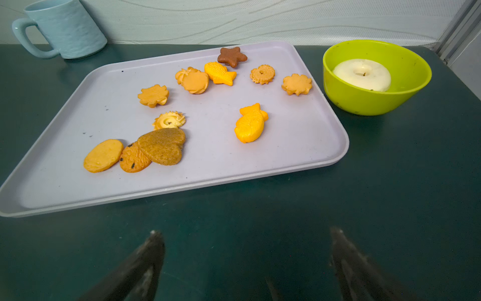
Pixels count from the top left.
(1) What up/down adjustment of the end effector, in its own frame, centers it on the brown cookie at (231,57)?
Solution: Up: 3.4 inches.
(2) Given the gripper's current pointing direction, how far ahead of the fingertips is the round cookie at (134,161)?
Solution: 4.2 inches.
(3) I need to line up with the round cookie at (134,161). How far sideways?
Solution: Left: 5.2 inches.
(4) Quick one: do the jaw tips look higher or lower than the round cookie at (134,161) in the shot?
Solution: Lower.
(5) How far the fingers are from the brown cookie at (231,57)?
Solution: 11.7 inches.
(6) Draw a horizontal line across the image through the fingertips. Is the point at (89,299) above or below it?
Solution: Below.
